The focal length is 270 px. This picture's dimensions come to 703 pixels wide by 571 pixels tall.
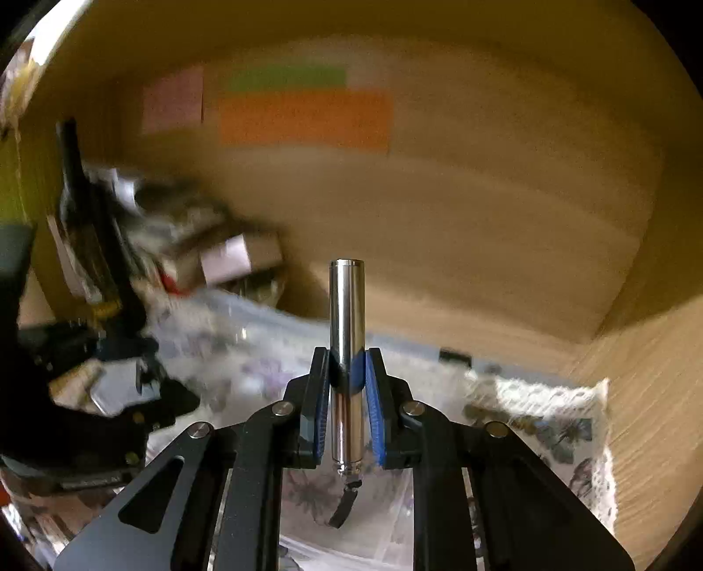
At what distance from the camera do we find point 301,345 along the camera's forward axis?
29.9 cm

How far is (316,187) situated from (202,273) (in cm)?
17.0

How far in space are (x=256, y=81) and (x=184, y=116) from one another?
0.432ft

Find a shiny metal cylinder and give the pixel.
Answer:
(346, 308)

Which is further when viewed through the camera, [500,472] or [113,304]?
[113,304]

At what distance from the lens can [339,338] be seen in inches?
4.36

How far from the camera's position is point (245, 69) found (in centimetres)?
22.6

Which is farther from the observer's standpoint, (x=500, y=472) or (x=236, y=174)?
(x=236, y=174)

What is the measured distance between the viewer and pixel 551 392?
234 millimetres

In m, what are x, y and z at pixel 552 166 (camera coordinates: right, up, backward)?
(0.213, 0.127, -0.193)

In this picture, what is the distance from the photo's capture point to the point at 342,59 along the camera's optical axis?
0.201 m

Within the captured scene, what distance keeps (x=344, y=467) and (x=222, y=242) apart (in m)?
0.273

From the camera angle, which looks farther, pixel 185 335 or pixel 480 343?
pixel 480 343

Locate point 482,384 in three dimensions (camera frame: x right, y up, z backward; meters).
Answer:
(0.154, -0.104, -0.261)

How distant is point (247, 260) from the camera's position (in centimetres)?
28.0

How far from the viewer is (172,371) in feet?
0.791

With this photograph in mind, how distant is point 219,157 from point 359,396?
0.340 metres

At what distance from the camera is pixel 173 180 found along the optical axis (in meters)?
0.276
